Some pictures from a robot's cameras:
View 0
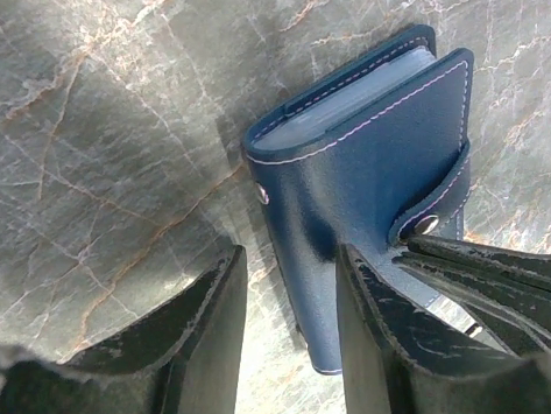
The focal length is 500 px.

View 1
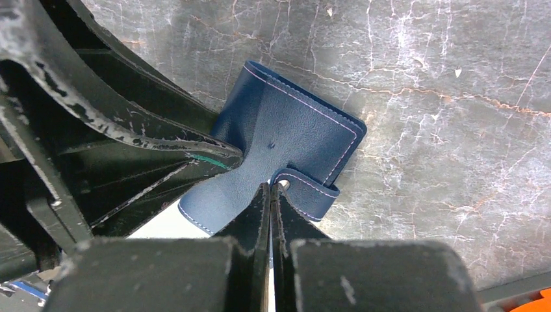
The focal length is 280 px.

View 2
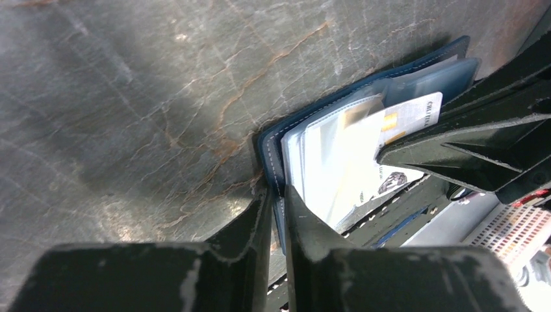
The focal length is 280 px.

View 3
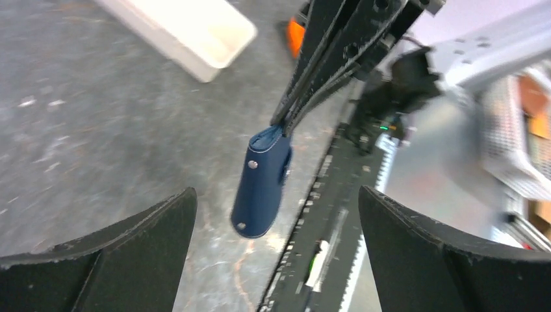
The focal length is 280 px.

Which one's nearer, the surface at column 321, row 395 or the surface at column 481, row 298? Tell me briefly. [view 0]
It's the surface at column 481, row 298.
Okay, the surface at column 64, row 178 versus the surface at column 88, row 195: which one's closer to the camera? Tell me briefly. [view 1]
The surface at column 64, row 178 is closer.
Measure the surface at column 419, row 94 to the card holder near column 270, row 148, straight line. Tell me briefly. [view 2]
I get 9.5 centimeters.
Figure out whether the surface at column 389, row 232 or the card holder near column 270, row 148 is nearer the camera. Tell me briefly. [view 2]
I'd say the card holder near column 270, row 148.
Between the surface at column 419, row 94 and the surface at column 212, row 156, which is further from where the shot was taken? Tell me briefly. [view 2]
The surface at column 419, row 94, by depth.
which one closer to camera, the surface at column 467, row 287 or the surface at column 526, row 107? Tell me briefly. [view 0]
Pretty sure it's the surface at column 467, row 287.
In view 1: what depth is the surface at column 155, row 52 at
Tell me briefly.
Roughly 17.0 centimeters.
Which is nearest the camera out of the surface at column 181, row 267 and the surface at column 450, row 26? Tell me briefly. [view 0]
That would be the surface at column 181, row 267.
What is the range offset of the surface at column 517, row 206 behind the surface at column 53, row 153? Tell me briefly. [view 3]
About 41.5 centimeters further away.
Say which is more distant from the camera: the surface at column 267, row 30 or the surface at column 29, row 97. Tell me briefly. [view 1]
I think the surface at column 267, row 30.
